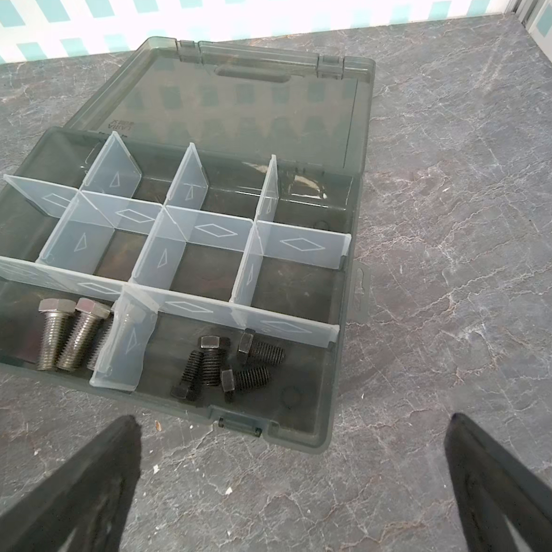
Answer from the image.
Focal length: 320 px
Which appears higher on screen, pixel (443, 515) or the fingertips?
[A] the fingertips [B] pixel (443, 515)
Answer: [A]
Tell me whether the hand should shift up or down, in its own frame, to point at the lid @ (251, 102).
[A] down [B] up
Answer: [B]
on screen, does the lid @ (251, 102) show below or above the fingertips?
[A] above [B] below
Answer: [A]
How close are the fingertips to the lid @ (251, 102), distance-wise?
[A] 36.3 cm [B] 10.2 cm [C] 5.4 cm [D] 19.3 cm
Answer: [A]
